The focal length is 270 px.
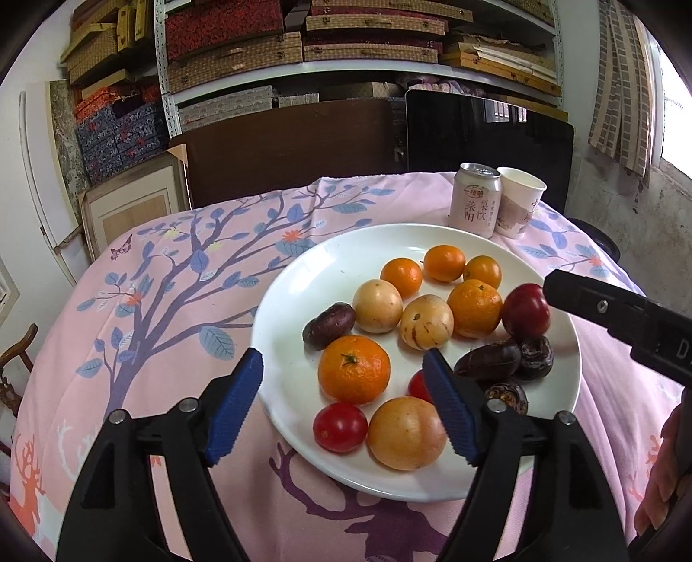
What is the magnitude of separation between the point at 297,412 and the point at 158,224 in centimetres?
46.4

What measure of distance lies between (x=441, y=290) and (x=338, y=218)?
0.18m

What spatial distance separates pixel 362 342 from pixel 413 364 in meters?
0.05

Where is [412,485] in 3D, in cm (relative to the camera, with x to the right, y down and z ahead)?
(3.5, 10.1, 10.2)

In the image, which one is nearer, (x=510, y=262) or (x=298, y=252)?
(x=510, y=262)

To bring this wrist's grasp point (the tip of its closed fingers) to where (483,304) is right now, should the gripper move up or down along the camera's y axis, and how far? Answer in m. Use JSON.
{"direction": "up", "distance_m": 0.021}

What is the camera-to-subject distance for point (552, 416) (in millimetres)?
114

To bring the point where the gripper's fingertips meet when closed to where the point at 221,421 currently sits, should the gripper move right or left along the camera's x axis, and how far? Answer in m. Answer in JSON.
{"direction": "left", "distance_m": 0.037}

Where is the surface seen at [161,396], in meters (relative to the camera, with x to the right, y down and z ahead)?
(-0.149, 0.092, 0.169)

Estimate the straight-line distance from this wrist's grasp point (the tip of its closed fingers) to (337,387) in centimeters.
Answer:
2.7

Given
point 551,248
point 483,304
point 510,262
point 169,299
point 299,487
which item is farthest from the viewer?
point 551,248

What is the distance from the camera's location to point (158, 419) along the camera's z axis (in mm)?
66

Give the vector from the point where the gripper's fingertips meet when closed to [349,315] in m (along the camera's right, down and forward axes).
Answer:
(0.006, -0.014, 0.051)

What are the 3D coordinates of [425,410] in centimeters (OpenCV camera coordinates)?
(4.4, 6.6, 12.4)

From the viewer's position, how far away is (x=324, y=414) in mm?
129

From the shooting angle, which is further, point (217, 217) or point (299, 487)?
point (217, 217)

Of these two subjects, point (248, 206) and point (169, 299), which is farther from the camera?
point (248, 206)

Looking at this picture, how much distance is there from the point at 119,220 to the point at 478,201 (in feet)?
4.20

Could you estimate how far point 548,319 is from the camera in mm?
141

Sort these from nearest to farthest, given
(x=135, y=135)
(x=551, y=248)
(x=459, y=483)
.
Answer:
(x=459, y=483)
(x=551, y=248)
(x=135, y=135)

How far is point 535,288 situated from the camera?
14.8 cm

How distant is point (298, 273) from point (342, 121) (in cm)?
87.7

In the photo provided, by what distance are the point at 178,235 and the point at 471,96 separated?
1073 millimetres

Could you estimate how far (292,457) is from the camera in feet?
0.46

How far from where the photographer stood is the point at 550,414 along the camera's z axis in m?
0.12

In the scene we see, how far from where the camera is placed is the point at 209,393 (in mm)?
79

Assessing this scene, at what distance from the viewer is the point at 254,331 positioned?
177 mm
